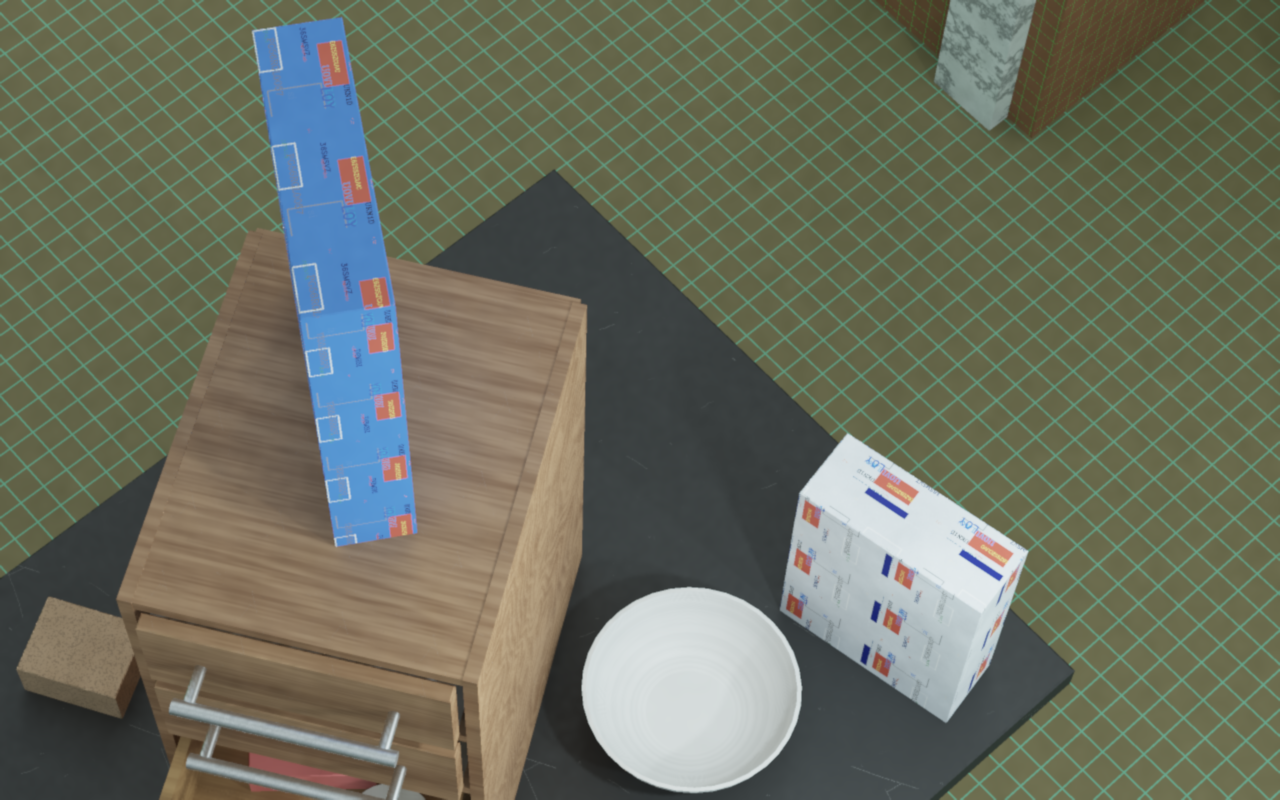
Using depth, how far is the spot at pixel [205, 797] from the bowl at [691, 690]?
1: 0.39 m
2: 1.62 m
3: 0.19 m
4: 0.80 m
1
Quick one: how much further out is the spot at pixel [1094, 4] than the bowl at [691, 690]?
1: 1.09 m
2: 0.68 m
1
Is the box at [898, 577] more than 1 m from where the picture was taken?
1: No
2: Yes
2
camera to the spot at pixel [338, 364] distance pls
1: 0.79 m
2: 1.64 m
2
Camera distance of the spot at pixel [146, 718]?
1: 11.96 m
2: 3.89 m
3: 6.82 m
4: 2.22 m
4
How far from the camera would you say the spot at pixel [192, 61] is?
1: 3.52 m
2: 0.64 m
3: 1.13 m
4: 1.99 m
1
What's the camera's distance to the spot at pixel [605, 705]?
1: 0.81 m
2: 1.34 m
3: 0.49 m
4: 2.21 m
4
